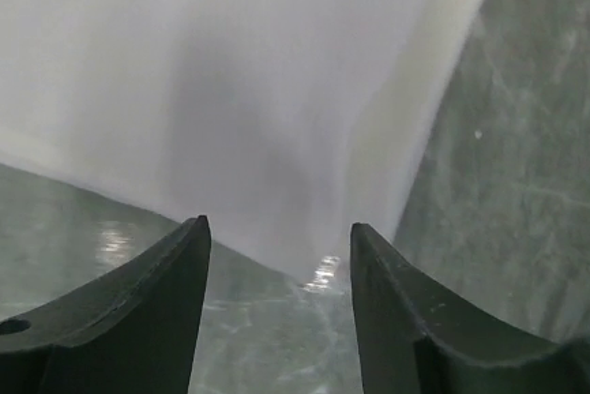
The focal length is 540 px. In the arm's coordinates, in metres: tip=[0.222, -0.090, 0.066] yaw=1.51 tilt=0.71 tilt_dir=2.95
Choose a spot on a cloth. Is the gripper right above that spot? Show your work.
Cloth: pixel (180, 29)
Where the gripper would land: (270, 193)
Offset right in the picture ≈ -0.031 m
Offset up in the picture ≈ 0.059 m
Picture right, in the arm's axes = (cos(yaw), sin(yaw)) = (cos(1.51), sin(1.51)) = (0.061, 0.998)
Picture up, in the arm's axes = (-sin(yaw), cos(yaw)) = (-0.998, 0.061)
Move = offset right × picture right + offset up × picture up = -0.031 × (0.061, 0.998) + 0.059 × (-0.998, 0.061) = (-0.061, -0.027) m
Goal = tip + move = (0.222, -0.090) + (-0.061, -0.027) = (0.161, -0.117) m
Length of the move = √((-0.061)² + (-0.027)²) = 0.067 m
Lined up (within 0.02 m)? 0.067 ≥ 0.02, so no
